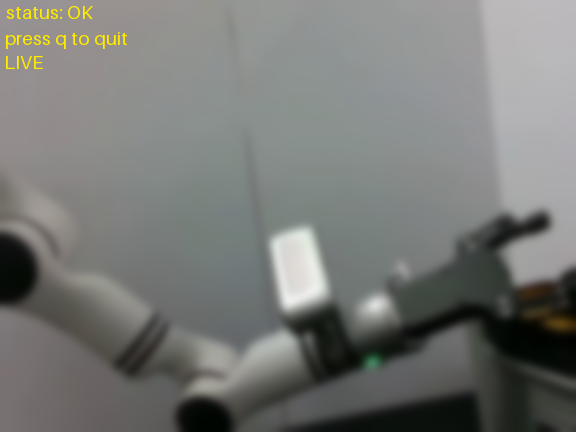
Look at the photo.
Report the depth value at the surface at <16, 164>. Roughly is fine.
around 79 cm

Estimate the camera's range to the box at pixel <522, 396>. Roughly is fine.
around 47 cm

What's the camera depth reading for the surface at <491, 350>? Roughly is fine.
around 51 cm

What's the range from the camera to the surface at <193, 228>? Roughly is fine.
around 83 cm

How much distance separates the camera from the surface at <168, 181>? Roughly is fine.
around 82 cm

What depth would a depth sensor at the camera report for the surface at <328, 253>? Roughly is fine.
around 85 cm

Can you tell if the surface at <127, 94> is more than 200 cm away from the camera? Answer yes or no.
no

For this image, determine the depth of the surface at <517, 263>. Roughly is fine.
around 87 cm

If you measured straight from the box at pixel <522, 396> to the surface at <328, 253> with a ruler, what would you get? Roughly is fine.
around 42 cm

